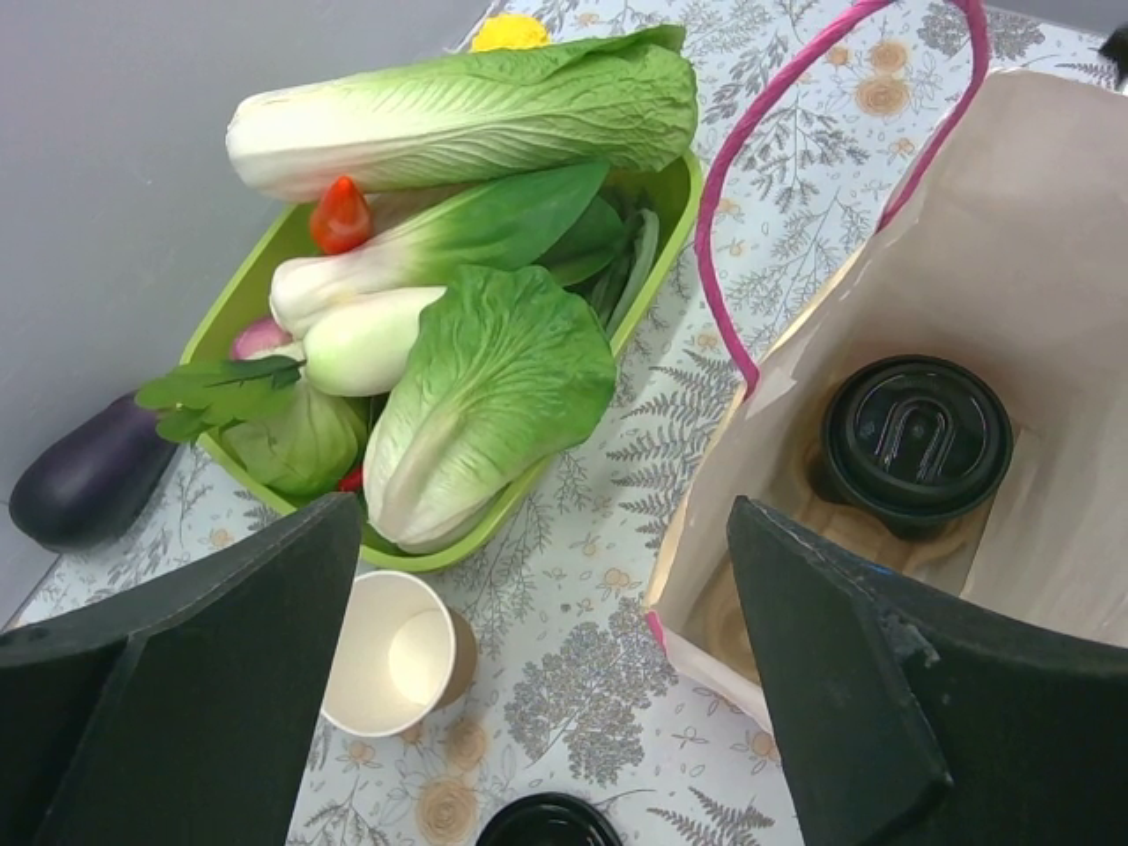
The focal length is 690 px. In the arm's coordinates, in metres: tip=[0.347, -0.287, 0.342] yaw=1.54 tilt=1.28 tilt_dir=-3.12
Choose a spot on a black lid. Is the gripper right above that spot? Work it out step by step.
Black lid: pixel (547, 818)
Where the gripper would land: (641, 650)
Error right in the image ~ -0.056 m
Error up in the image ~ -0.094 m
Image right, in the arm's axes = (cos(yaw), sin(yaw)) = (cos(1.54), sin(1.54)) = (0.031, 1.000)
Image up, in the arm's axes = (-sin(yaw), cos(yaw)) = (-1.000, 0.031)
Move = error right * image right + error up * image up = -0.056 * (0.031, 1.000) + (-0.094) * (-1.000, 0.031) = (0.092, -0.059) m
Target = tip + move = (0.347, -0.287) + (0.092, -0.059) = (0.439, -0.346) m
Distance to move = sqrt(0.092**2 + (-0.059)**2) = 0.109 m
Lined up (within 0.02 m)? 0.109 >= 0.02, so no
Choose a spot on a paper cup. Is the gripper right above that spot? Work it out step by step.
Paper cup: pixel (406, 660)
Where the gripper would land: (641, 650)
Error right in the image ~ -0.158 m
Error up in the image ~ -0.004 m
Image right, in the arm's axes = (cos(yaw), sin(yaw)) = (cos(1.54), sin(1.54)) = (0.031, 1.000)
Image up, in the arm's axes = (-sin(yaw), cos(yaw)) = (-1.000, 0.031)
Move = error right * image right + error up * image up = -0.158 * (0.031, 1.000) + (-0.004) * (-1.000, 0.031) = (-0.001, -0.158) m
Target = tip + move = (0.347, -0.287) + (-0.001, -0.158) = (0.346, -0.445) m
Distance to move = sqrt((-0.001)**2 + (-0.158)**2) = 0.158 m
Lined up (within 0.02 m)? 0.158 >= 0.02, so no
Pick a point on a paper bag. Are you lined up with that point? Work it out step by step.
Paper bag: pixel (993, 274)
Where the gripper would land: (641, 650)
Error right in the image ~ 0.170 m
Error up in the image ~ 0.137 m
Image right, in the arm's axes = (cos(yaw), sin(yaw)) = (cos(1.54), sin(1.54)) = (0.031, 1.000)
Image up, in the arm's axes = (-sin(yaw), cos(yaw)) = (-1.000, 0.031)
Move = error right * image right + error up * image up = 0.170 * (0.031, 1.000) + 0.137 * (-1.000, 0.031) = (-0.132, 0.174) m
Target = tip + move = (0.347, -0.287) + (-0.132, 0.174) = (0.215, -0.113) m
Distance to move = sqrt((-0.132)**2 + 0.174**2) = 0.218 m
Lined up (within 0.02 m)? 0.218 >= 0.02, so no
